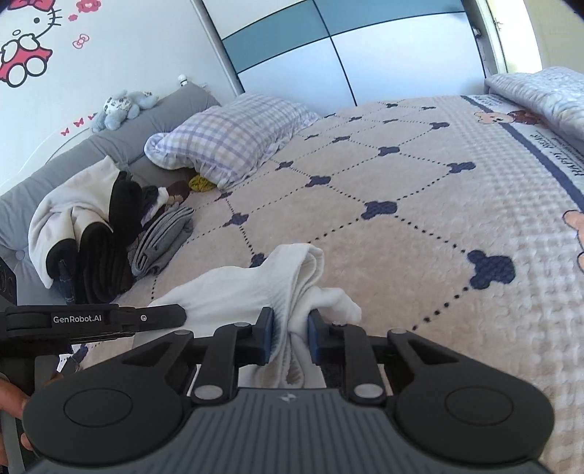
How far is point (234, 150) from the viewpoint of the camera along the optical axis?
0.835m

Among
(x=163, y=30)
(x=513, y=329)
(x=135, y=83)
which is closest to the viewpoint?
(x=513, y=329)

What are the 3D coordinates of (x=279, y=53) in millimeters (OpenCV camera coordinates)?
(-57, -1291, 1474)

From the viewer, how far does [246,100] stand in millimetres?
1079

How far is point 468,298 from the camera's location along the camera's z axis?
22.7 cm

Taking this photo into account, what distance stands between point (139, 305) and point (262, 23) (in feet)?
6.042

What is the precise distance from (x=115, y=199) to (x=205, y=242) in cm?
21.6

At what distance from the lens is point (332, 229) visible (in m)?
0.419

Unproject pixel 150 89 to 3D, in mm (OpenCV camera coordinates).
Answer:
(-712, -817, 1101)

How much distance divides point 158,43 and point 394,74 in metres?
1.415

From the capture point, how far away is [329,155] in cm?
72.8

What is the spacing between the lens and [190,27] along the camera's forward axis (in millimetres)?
1310

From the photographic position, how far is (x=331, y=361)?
91 mm

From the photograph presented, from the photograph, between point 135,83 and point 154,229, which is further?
point 135,83

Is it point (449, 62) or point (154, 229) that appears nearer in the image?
point (154, 229)

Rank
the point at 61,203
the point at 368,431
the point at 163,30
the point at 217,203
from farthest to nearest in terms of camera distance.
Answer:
the point at 163,30 > the point at 217,203 > the point at 61,203 > the point at 368,431

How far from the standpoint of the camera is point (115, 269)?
1.657ft

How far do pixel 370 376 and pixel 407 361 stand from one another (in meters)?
0.013

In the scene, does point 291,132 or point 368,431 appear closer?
point 368,431

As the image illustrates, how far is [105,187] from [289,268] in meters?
0.515

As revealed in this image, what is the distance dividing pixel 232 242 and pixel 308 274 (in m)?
0.389

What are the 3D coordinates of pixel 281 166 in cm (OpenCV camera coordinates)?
(-1.9, -24.6, 80.4)

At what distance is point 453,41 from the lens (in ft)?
3.294
